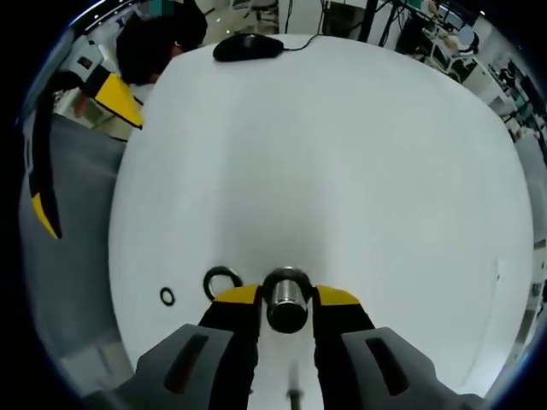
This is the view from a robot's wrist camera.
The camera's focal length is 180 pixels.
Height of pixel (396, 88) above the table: 0.0 cm.
